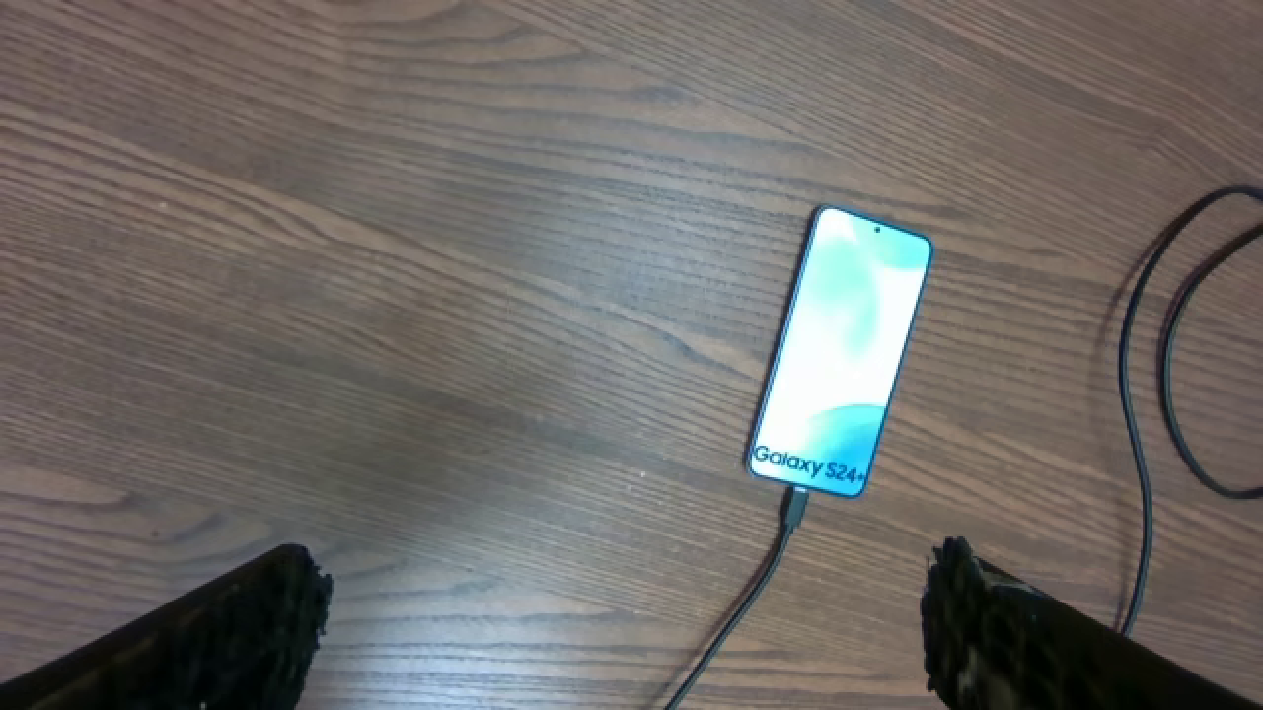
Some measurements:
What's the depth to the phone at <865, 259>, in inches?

Roughly 14.2 in.

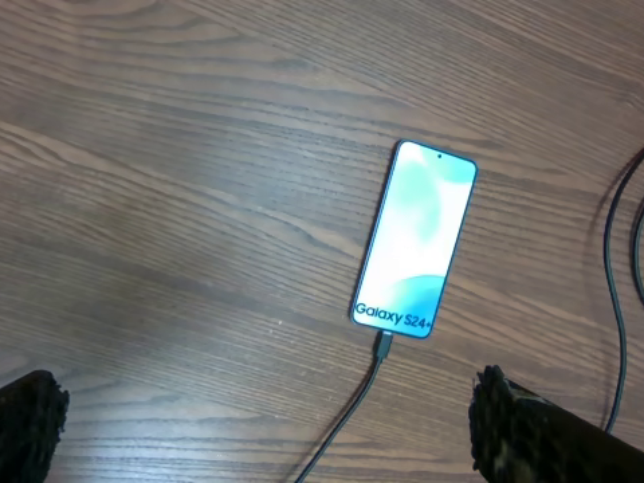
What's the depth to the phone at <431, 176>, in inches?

Roughly 14.2 in.

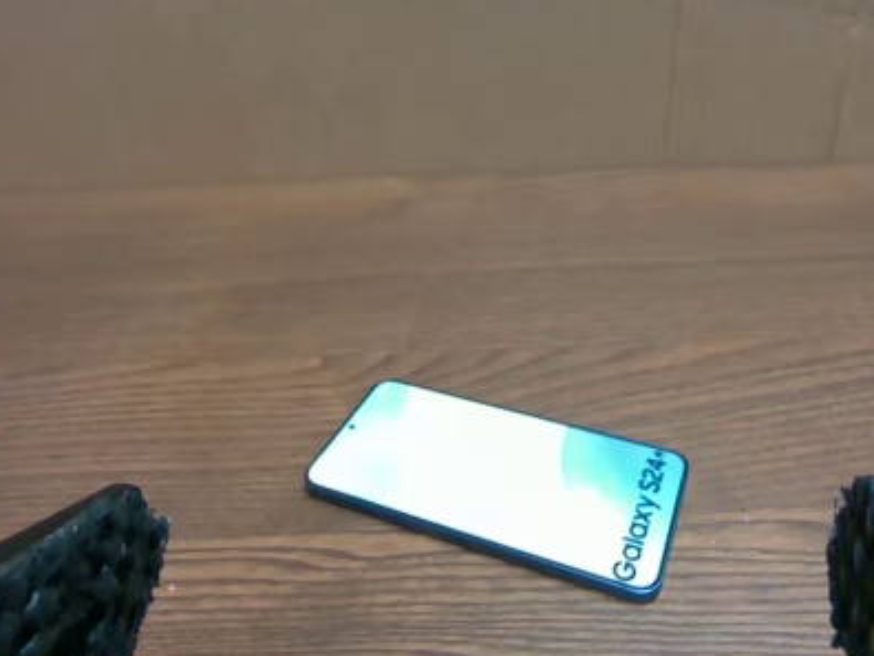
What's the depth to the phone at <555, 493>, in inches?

Roughly 11.8 in.

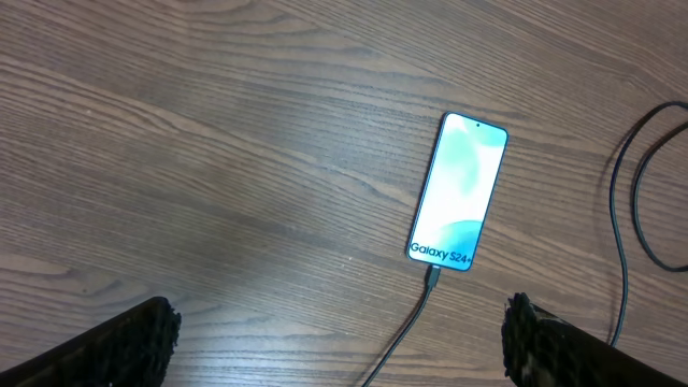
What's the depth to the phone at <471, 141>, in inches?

Roughly 14.2 in.

